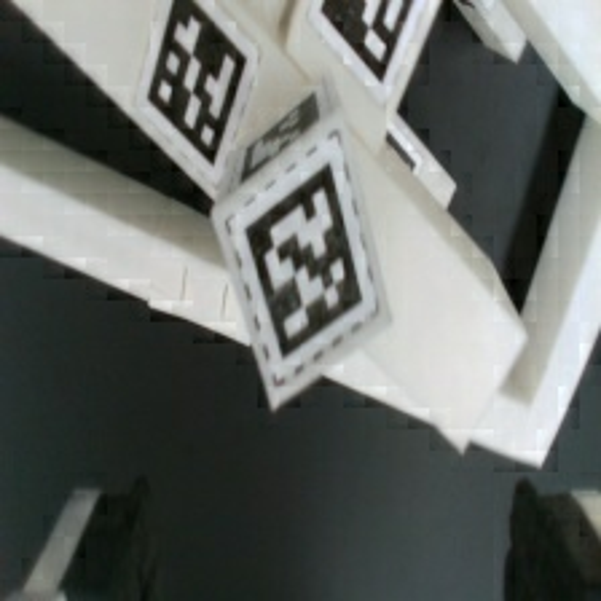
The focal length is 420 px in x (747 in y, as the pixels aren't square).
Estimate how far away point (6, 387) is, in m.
0.255
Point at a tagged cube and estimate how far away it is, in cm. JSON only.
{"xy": [296, 240], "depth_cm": 9.1}
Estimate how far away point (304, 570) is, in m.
0.302
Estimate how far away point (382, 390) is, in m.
0.224
